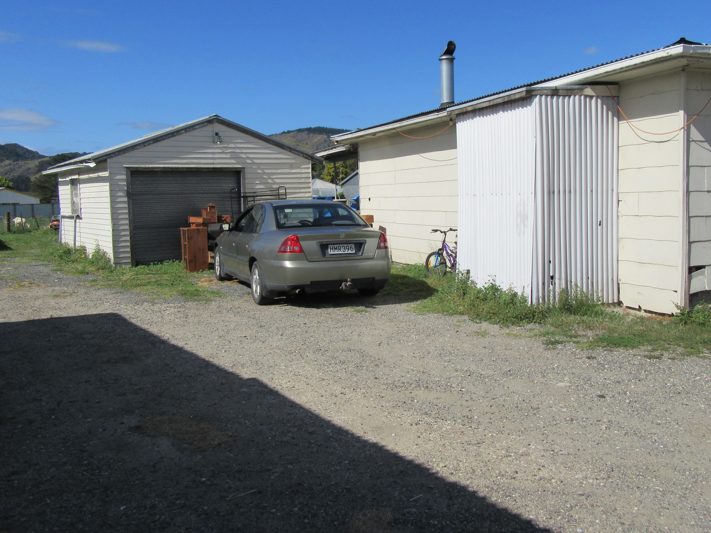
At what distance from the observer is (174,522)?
128 inches

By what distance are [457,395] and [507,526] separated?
6.51ft

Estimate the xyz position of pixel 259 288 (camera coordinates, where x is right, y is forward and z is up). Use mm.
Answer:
(-1366, 9143, -306)

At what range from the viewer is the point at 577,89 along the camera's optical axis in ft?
24.9

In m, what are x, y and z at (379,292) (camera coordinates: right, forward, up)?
(0.38, 9.98, -0.41)

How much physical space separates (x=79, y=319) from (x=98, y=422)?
14.3ft

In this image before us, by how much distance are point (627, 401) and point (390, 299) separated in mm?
4950

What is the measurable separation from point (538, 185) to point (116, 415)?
17.2 ft

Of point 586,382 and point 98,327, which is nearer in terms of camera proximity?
point 586,382

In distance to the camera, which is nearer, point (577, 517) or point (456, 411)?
point (577, 517)

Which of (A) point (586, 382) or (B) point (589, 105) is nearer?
(A) point (586, 382)

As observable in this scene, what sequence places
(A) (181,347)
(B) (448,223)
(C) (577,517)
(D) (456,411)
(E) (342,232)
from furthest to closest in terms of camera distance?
(B) (448,223) > (E) (342,232) > (A) (181,347) > (D) (456,411) > (C) (577,517)

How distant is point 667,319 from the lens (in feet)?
23.5

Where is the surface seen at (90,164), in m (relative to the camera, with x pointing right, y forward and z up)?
(-5.99, 14.61, 2.34)

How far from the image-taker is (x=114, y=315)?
8817mm

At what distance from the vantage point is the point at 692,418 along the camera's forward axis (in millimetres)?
4386

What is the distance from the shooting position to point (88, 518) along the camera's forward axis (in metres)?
3.31

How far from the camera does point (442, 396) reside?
5.06 metres

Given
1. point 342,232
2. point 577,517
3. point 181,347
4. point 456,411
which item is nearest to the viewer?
point 577,517

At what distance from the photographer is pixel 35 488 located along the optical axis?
12.0 feet

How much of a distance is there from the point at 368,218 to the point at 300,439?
9463mm

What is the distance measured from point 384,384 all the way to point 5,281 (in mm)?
10475

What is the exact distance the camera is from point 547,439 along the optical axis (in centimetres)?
414
